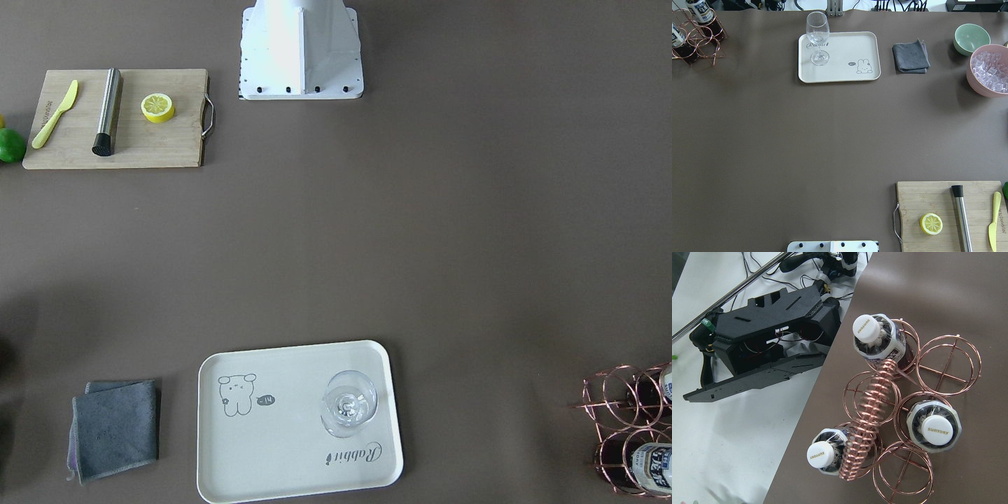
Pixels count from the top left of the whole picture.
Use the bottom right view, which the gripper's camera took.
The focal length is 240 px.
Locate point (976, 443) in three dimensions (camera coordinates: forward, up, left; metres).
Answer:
(0.426, -0.113, -0.239)

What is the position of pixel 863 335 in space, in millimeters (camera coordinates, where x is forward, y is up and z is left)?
(289, 52, -28)

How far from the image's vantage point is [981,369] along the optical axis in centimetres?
43.6

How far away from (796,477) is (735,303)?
0.552m

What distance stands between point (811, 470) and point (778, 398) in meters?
0.239

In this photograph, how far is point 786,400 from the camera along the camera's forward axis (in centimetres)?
66.9

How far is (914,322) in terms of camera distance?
48.0cm

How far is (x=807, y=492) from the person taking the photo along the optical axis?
1.695ft

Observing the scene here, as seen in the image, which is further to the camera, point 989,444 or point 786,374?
point 786,374

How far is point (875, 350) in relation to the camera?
31.3 cm

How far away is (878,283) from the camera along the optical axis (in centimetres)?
51.0

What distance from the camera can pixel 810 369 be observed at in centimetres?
61.6

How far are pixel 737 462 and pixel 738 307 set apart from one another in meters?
0.465

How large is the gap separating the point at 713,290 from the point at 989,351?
0.801 meters

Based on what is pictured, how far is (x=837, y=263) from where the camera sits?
0.614m

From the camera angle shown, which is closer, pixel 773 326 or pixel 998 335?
pixel 998 335

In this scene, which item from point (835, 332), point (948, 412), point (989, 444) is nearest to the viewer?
point (948, 412)

